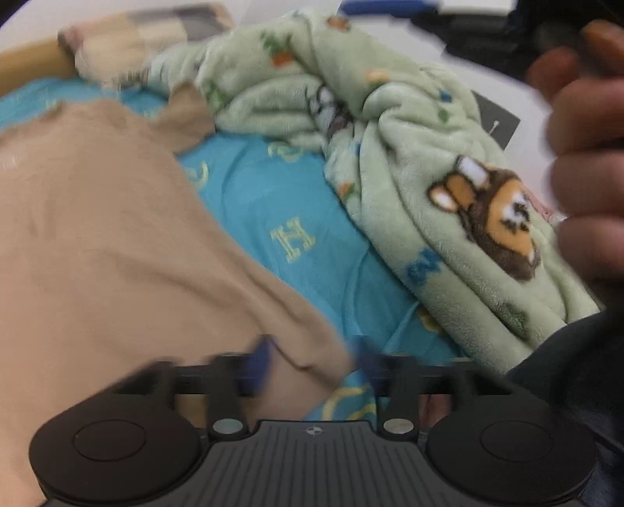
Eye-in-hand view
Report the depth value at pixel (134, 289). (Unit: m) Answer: Around 0.16 m.
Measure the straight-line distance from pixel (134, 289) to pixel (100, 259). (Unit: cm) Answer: Roughly 4 cm in a straight line.
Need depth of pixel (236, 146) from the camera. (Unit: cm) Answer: 43 cm.
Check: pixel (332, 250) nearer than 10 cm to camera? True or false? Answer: false
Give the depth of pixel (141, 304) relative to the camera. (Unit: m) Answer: Around 0.16 m.
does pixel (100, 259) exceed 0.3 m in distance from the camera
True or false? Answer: false
